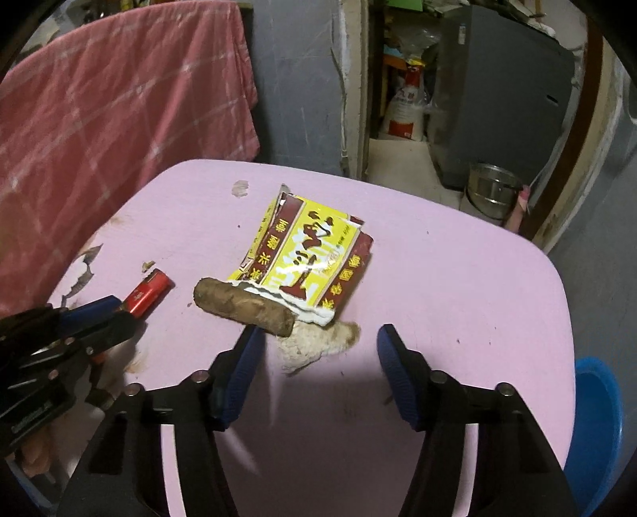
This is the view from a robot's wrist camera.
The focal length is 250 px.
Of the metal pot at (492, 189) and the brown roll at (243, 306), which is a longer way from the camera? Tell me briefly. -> Farther: the metal pot
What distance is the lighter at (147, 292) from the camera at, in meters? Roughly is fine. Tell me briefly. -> Roughly 0.13 metres.
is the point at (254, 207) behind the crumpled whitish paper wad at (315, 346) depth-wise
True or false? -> true
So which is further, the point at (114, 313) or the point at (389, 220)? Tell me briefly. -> The point at (389, 220), by depth.
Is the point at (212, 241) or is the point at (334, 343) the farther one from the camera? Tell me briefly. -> The point at (212, 241) is the farther one.
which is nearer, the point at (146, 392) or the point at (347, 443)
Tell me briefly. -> That would be the point at (146, 392).
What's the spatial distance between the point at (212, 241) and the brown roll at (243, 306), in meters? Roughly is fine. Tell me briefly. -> Straight line: 0.07 metres.
